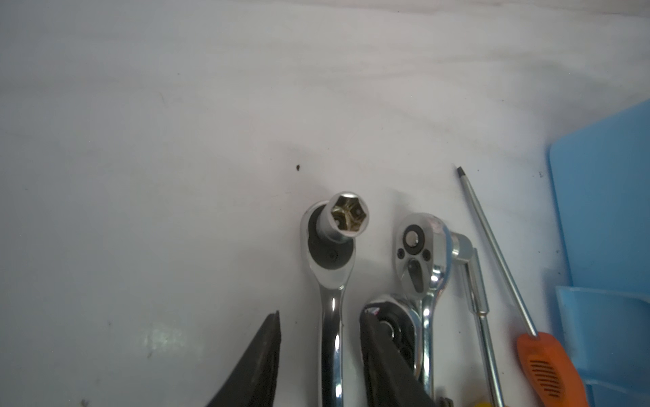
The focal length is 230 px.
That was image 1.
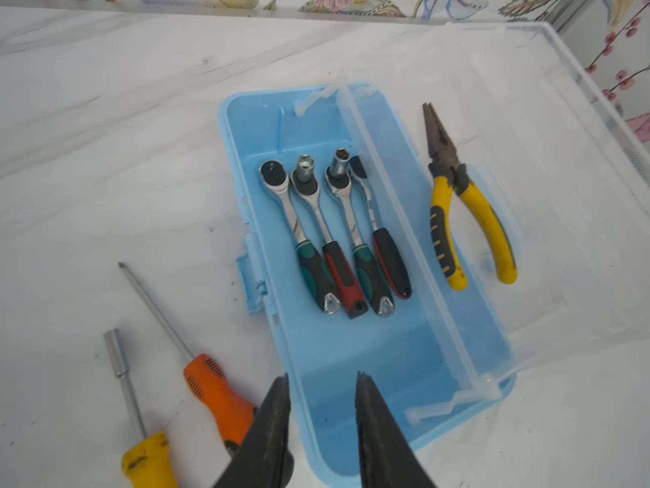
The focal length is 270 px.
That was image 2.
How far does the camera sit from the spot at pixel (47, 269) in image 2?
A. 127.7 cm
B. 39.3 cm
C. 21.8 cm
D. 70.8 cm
C. 21.8 cm
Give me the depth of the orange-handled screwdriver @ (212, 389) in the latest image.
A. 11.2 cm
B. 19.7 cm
B. 19.7 cm
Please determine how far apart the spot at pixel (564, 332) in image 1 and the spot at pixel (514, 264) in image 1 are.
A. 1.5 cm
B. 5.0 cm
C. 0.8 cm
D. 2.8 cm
B. 5.0 cm
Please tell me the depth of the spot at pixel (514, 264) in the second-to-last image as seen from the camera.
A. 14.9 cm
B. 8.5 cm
A. 14.9 cm
